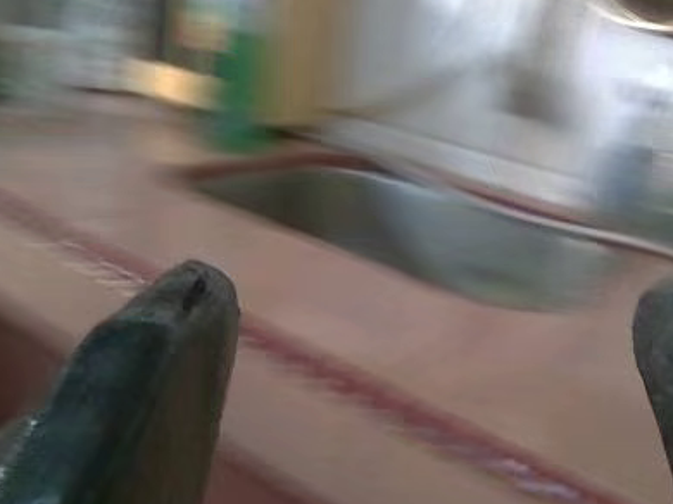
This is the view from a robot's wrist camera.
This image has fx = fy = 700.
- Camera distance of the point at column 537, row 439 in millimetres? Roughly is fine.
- 304 mm
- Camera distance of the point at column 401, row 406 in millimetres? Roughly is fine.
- 325 mm
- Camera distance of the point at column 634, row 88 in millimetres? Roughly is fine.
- 764 mm
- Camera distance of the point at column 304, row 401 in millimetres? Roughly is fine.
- 357 mm
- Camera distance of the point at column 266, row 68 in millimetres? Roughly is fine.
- 846 mm
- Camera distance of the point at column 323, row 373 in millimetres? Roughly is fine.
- 350 mm
